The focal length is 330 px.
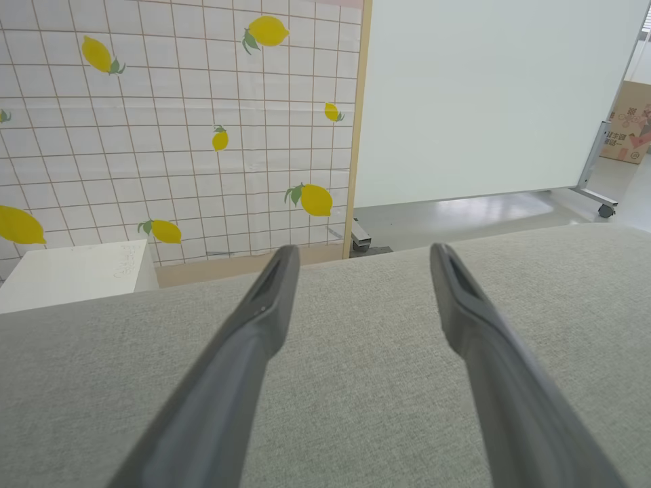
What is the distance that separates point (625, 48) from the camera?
1082 millimetres

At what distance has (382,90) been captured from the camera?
895mm

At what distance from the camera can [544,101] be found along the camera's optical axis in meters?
1.10

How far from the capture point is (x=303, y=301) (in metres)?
0.27

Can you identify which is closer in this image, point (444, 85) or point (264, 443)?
point (264, 443)

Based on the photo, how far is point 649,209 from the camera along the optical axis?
142.9cm

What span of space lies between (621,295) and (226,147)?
67.6 cm

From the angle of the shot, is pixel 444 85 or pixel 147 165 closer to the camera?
pixel 147 165

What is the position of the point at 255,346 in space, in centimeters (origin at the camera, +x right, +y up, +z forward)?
(-1.6, -2.3, 7.6)

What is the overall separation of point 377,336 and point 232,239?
626 millimetres

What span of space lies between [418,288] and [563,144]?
1374 millimetres

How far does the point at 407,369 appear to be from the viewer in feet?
0.68

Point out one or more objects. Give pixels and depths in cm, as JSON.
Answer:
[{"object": "white board", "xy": [494, 102], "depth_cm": 103.3}, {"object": "white block", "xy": [74, 275], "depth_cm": 62.3}, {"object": "cardboard box", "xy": [637, 123], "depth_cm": 193.8}, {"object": "lemon-print tiled wall", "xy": [121, 135], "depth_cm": 61.9}]

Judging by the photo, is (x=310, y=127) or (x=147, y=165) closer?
(x=147, y=165)

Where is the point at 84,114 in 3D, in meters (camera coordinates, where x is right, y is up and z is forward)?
(-0.421, 0.227, 0.585)

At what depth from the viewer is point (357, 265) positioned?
1.080 ft

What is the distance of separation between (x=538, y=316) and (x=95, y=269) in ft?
2.35

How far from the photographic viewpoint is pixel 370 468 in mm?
158
